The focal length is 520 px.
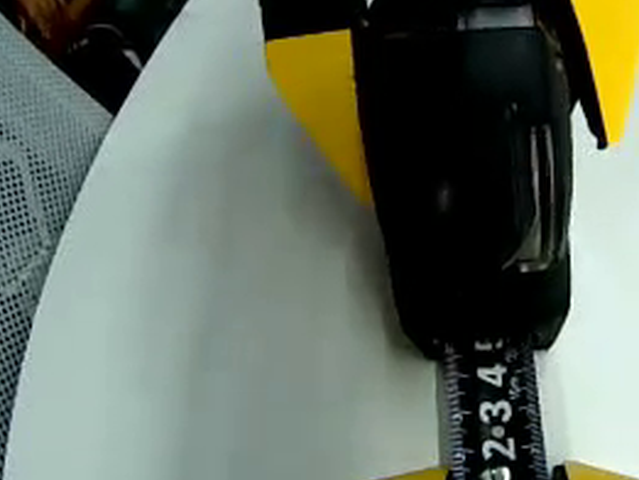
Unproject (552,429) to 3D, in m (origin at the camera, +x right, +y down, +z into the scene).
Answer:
(0.062, 0.055, 0.128)

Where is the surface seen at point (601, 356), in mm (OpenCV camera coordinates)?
(80, 36, 133)

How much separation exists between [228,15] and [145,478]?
0.921 feet

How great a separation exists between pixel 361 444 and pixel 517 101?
106mm

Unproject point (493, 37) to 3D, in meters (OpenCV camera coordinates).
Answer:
(0.035, -0.043, 0.099)

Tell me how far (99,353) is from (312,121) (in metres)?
0.141

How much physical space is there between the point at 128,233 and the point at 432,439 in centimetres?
16.5

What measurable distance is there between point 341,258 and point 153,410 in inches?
3.62

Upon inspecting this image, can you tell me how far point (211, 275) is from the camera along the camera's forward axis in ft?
0.661

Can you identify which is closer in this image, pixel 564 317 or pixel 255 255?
pixel 564 317

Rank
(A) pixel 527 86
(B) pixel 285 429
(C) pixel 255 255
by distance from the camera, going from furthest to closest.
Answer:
(C) pixel 255 255, (B) pixel 285 429, (A) pixel 527 86

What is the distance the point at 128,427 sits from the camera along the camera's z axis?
18.0 cm

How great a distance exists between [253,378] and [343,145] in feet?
0.279

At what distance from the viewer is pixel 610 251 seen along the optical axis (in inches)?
5.84

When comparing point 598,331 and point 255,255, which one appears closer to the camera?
point 598,331

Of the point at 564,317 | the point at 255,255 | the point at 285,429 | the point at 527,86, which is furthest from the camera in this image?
the point at 255,255

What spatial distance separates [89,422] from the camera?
0.188 metres

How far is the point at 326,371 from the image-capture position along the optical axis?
0.163 meters

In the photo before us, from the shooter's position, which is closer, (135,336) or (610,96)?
(610,96)

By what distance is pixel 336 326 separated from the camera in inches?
6.72

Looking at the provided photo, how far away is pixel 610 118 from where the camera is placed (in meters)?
0.114

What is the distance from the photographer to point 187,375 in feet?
0.597

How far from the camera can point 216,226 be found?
214mm
